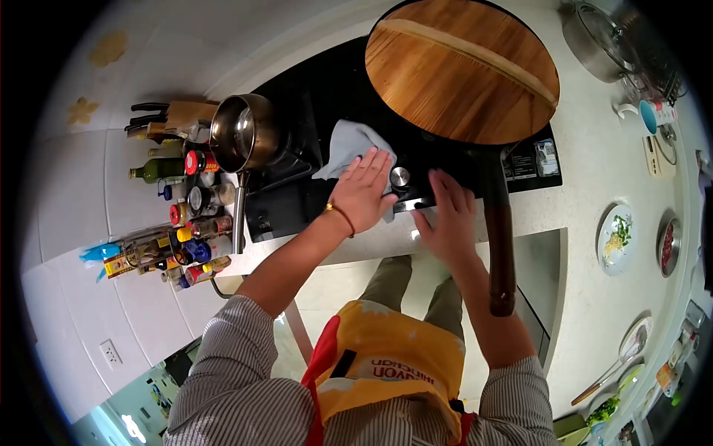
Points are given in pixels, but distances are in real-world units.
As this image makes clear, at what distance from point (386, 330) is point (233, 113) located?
2.278ft

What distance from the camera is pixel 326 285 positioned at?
1622mm

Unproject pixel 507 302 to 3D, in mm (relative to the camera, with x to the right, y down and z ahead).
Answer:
(153, 71, 217)

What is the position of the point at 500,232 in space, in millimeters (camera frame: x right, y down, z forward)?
(145, -7, 229)

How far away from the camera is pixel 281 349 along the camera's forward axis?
2164 millimetres

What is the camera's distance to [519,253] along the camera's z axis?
1.30 metres

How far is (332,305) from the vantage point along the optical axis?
1.77 meters

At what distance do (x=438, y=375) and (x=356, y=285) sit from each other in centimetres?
111.1

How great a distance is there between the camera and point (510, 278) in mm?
219

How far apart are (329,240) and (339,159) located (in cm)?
17.5

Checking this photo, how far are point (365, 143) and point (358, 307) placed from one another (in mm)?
492

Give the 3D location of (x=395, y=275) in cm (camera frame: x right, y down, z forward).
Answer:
(10.3, 15.3, 95.9)

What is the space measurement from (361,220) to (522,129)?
299 millimetres

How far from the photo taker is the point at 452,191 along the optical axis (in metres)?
0.36

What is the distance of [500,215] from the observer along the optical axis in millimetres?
230

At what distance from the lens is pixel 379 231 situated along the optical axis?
0.48 m

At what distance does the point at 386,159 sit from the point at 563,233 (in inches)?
17.03

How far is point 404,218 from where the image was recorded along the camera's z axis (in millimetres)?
471
